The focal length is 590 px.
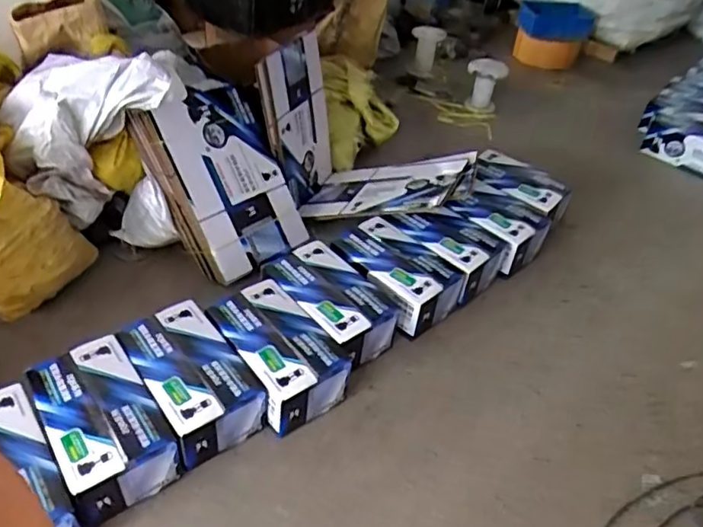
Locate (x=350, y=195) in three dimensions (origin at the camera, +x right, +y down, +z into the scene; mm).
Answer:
(-3, -264, 2296)

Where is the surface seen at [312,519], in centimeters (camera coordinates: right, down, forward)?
(-9.4, 62.0, 143.9)

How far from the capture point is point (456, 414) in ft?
5.605

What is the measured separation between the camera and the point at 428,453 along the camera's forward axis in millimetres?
1612

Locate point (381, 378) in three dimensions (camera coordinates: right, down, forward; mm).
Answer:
(87, 336, 1741)

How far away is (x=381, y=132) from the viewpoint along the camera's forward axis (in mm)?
2500

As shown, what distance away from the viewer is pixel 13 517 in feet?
1.137

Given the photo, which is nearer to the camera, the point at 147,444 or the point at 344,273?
the point at 147,444

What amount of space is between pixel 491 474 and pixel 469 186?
1.034 meters

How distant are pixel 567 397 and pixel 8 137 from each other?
5.753 ft

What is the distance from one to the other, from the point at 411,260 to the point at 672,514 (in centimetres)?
98.9

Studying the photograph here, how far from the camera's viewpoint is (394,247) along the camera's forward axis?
6.414 feet

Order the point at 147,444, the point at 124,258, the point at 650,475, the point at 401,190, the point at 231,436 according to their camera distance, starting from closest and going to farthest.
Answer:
the point at 147,444 < the point at 231,436 < the point at 650,475 < the point at 124,258 < the point at 401,190

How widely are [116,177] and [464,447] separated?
1293 millimetres

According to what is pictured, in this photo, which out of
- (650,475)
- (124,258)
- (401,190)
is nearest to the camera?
(650,475)

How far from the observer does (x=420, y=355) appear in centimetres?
181.0

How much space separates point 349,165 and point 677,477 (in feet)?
5.037

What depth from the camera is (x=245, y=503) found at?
4.725 ft

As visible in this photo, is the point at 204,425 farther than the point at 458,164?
No

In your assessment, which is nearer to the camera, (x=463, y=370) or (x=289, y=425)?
(x=289, y=425)

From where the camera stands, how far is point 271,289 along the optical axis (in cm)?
169.4

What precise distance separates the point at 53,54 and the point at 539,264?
1749 mm

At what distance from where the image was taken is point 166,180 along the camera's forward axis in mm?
1797
